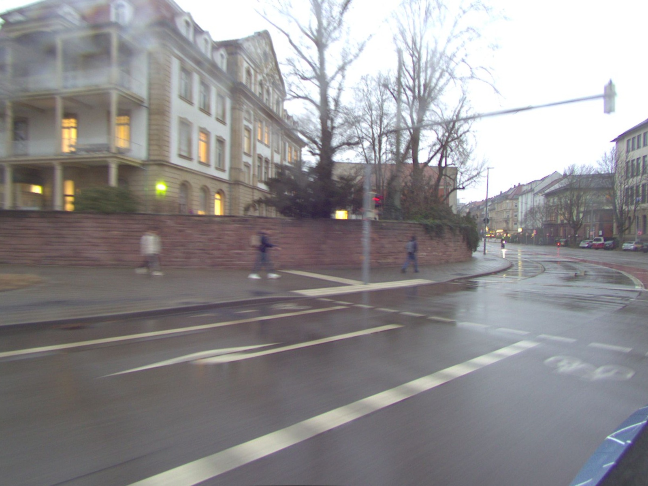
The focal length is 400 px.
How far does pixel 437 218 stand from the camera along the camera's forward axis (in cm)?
2370

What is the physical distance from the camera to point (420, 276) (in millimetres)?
17194

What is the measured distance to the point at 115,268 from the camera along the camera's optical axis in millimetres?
15218

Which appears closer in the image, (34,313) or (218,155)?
(34,313)

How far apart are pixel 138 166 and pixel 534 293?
84.7ft

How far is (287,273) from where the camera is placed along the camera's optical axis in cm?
1621

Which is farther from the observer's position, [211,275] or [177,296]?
[211,275]

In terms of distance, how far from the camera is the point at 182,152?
30668 mm

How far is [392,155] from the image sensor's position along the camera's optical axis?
21.3 metres

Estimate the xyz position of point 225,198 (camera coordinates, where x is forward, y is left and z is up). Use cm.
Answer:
(3767, 935, 409)

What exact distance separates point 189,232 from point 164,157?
13.8m

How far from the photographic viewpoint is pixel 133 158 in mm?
26753

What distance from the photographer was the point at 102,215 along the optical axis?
15757 millimetres

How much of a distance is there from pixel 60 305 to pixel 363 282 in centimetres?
951

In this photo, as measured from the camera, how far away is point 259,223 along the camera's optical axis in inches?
689

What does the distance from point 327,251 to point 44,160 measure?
2136cm

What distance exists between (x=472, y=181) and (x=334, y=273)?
24.1 m

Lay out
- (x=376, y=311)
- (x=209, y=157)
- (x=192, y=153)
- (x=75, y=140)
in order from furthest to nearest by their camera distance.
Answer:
1. (x=209, y=157)
2. (x=192, y=153)
3. (x=75, y=140)
4. (x=376, y=311)

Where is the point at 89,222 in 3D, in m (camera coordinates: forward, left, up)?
(15.69, 9.48, 0.80)

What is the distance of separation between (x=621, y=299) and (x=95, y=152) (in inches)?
1088

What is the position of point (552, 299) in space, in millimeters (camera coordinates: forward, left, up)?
(11227, -6093, -1446)

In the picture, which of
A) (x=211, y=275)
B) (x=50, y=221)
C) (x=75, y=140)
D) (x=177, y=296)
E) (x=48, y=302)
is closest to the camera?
(x=48, y=302)

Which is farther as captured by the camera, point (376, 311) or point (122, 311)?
point (376, 311)
